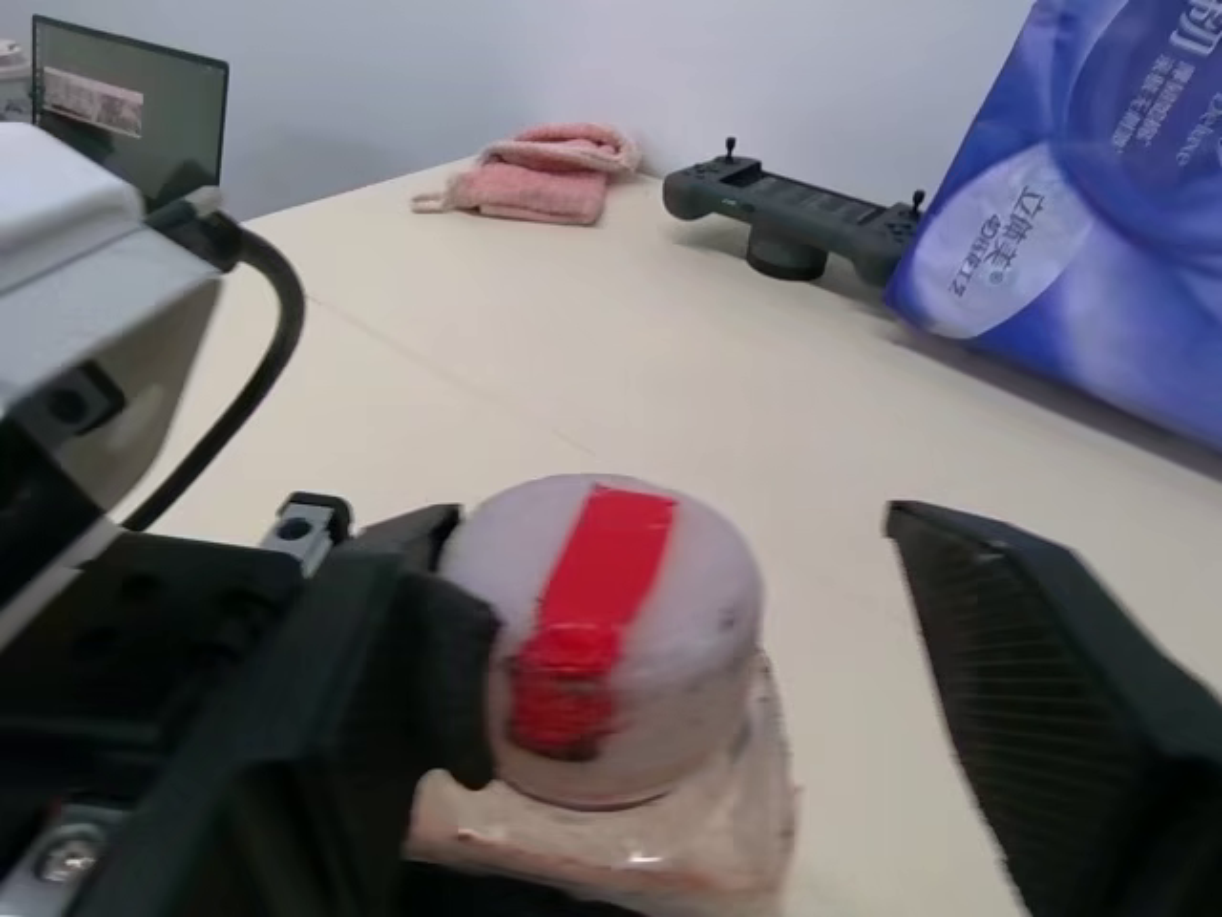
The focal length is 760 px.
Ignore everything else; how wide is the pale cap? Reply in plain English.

Edge to edge, the pale cap spans 3.3 cm.

